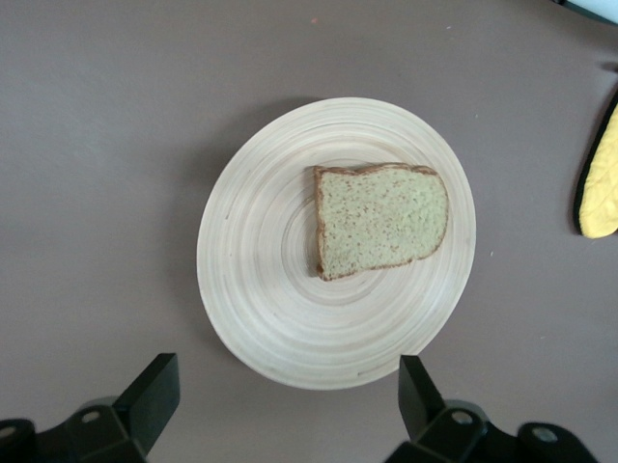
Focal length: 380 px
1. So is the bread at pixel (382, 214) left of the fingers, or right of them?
Right
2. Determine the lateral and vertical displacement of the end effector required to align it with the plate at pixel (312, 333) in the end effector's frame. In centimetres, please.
1 cm to the right / 7 cm down
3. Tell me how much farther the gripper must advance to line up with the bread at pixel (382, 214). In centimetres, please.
23 cm
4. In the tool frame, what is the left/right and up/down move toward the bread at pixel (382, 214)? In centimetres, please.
8 cm to the right / 6 cm up
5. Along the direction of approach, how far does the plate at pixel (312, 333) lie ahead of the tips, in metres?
0.25 m
